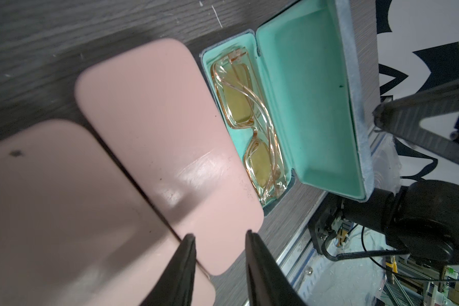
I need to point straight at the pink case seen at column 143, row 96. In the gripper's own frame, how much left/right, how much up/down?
Left 0.040 m, then up 0.070 m
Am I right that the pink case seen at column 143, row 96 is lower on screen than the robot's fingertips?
No
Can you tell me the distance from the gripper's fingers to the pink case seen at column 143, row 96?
Approx. 0.086 m
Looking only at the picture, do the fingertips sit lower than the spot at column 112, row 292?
No
